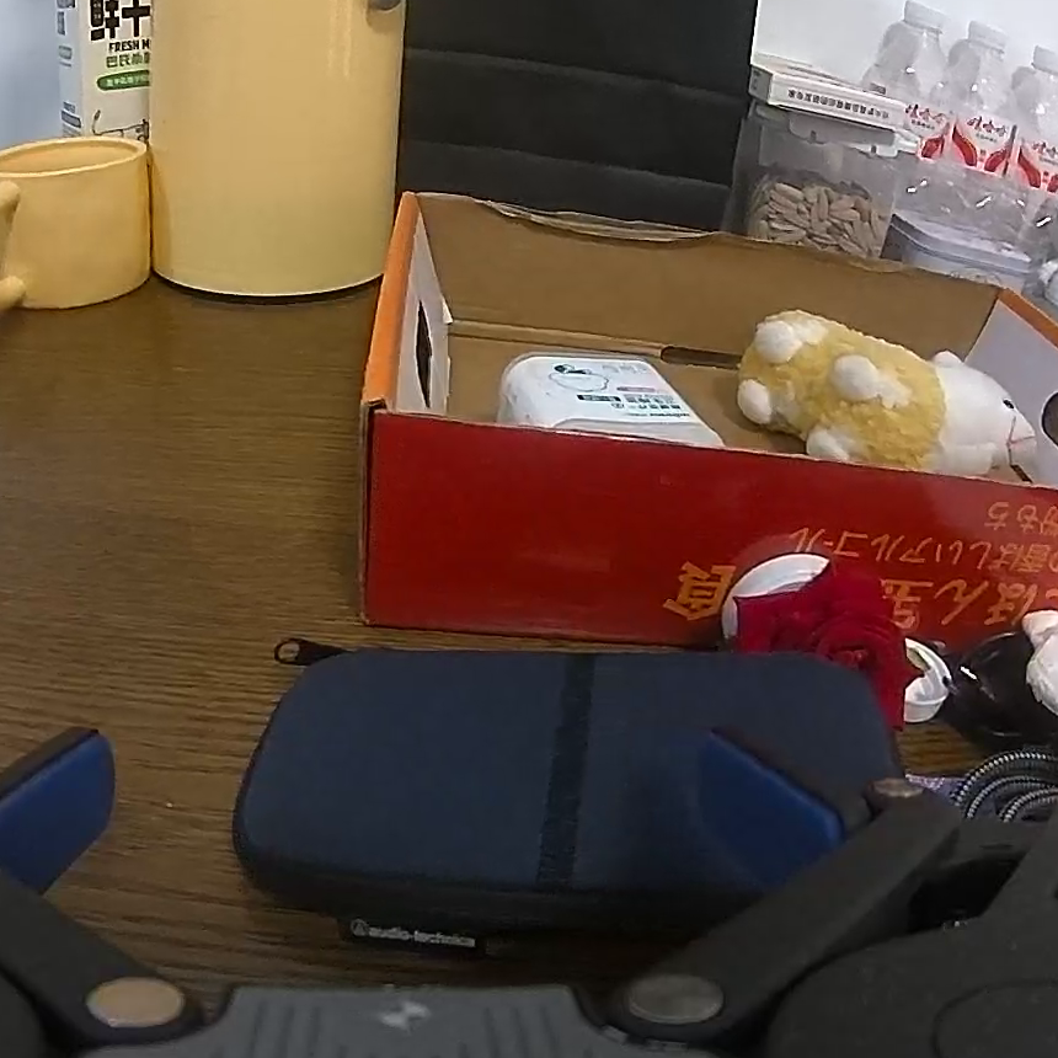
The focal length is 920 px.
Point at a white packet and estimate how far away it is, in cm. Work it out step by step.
Pixel: (603, 394)
Endpoints: (501, 383), (688, 404)
Size in the image = √((688 - 501)² + (404 - 383)²) = 188 px
True size ≈ 6.7 cm
Distance from the camera = focal length × true size / size in the image = 920 × 6.7 / 188 = 32.8 cm
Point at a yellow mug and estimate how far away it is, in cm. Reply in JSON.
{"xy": [57, 220], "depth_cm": 43.9}
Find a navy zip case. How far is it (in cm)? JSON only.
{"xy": [566, 774], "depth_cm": 17.8}
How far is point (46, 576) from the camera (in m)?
0.281
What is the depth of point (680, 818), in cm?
16.6
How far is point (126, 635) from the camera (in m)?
0.262
